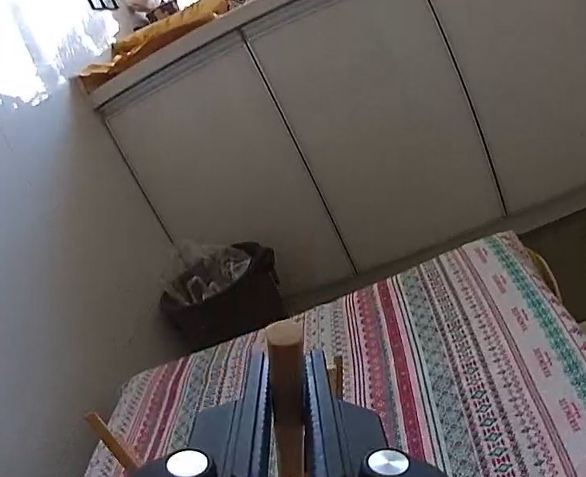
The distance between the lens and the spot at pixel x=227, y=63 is 103.3 cm.
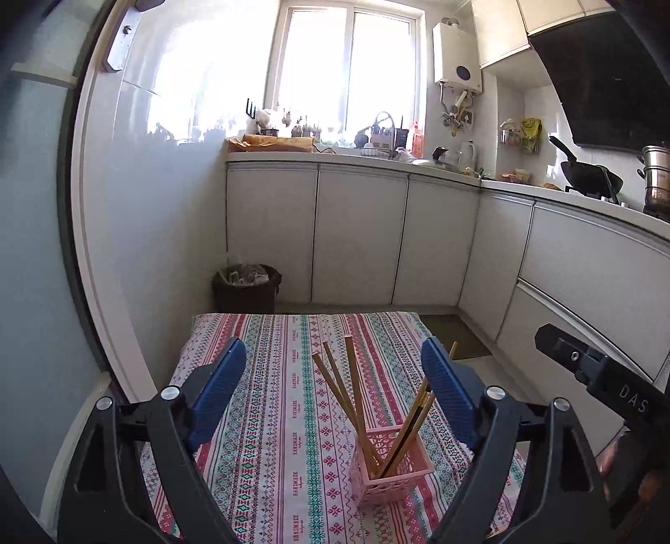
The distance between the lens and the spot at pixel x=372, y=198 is 107.5 cm.
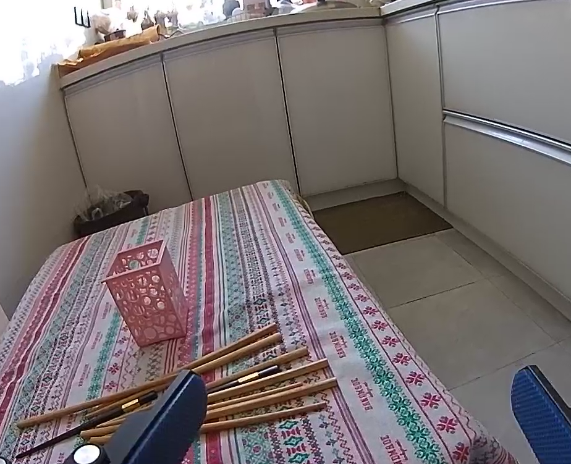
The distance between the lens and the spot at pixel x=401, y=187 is 150.9 cm.
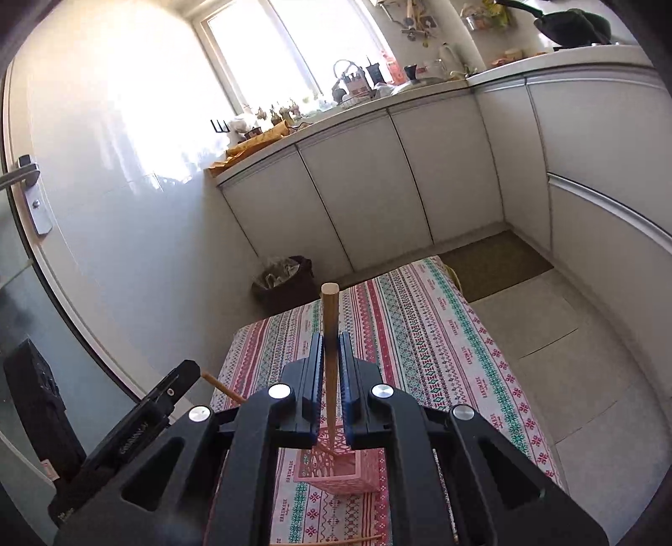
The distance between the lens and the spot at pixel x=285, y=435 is 6.6 cm.
